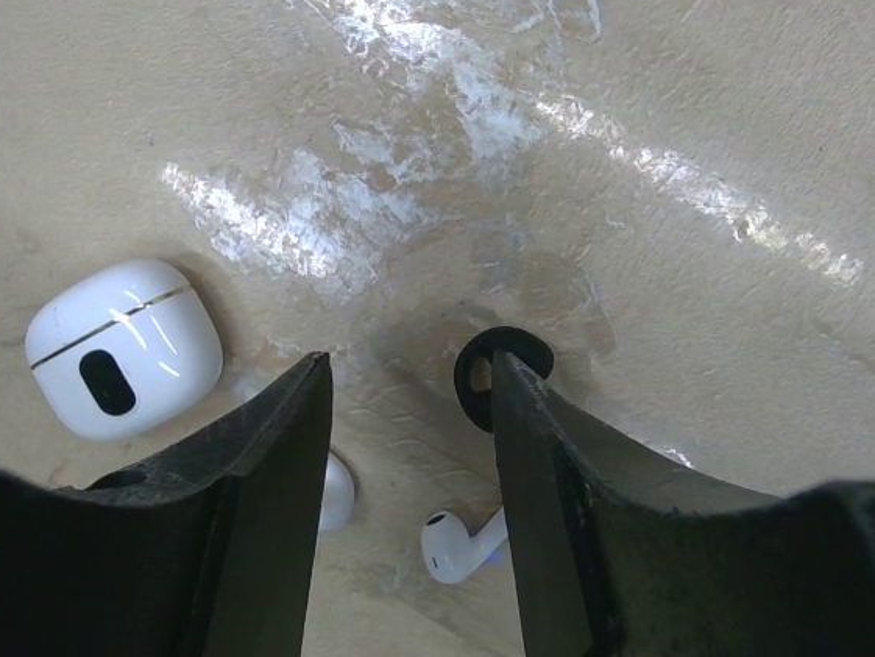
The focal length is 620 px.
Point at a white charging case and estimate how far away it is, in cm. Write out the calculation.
Position in the image: (125, 353)
Edges: (43, 391), (205, 310)
Span in the image = √((205 - 43)² + (391 - 310)²) = 181 px
Actual span ≈ 5.1 cm
Depth = focal length · actual span / span in the image = 620 · 5.1 / 181 = 17.5 cm
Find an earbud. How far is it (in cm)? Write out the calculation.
Position in the image: (454, 554)
Edges: (421, 549), (499, 545)
Span in the image = √((499 - 421)² + (549 - 545)²) = 78 px
Actual span ≈ 2.2 cm
Depth = focal length · actual span / span in the image = 620 · 2.2 / 78 = 17.5 cm
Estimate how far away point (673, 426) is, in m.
0.159
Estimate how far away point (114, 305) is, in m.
0.160
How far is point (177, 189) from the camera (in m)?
0.175
